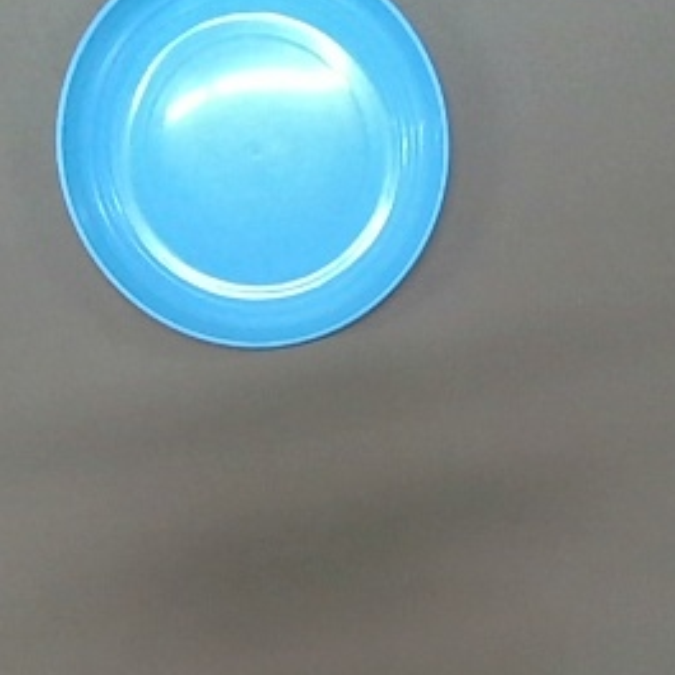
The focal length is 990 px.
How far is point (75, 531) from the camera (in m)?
0.579
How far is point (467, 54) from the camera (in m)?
0.510
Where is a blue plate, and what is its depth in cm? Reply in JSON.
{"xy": [255, 143], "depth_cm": 51.5}
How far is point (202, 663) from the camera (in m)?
0.606
